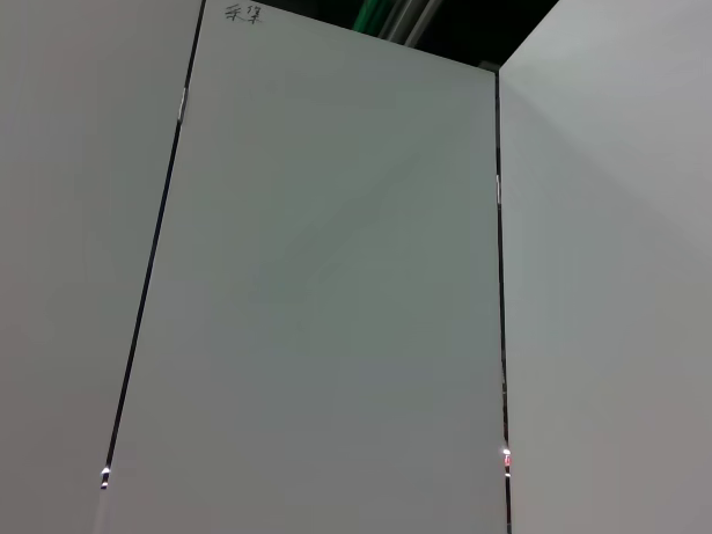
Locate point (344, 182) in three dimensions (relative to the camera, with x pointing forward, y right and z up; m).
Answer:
(0.823, -0.014, 0.099)

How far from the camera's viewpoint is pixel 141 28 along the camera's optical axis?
79.8cm

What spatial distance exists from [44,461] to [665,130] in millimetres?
618

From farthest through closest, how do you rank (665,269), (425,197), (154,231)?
(425,197) > (154,231) > (665,269)

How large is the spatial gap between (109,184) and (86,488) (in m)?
0.294

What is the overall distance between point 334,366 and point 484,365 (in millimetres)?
183

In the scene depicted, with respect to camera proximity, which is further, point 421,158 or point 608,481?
point 421,158

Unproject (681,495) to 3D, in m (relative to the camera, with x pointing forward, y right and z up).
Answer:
(0.547, 0.253, -0.177)

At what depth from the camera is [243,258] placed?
74.3 centimetres

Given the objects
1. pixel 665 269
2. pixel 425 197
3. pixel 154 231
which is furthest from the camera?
pixel 425 197

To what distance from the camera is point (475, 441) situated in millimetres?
758

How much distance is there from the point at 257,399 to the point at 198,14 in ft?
1.506

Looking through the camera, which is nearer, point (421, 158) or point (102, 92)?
point (102, 92)

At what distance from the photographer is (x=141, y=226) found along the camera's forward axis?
71.5 centimetres

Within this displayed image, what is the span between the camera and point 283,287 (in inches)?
29.42

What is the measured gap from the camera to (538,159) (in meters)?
0.835

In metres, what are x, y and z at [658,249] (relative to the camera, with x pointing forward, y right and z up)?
(0.618, 0.266, 0.015)

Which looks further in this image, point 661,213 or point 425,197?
point 425,197

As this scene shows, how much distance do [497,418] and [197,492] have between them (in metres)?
0.333

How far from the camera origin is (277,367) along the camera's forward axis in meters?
0.713

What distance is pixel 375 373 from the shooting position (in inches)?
29.48

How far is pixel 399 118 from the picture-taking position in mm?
887

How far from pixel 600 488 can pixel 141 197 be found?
524 millimetres
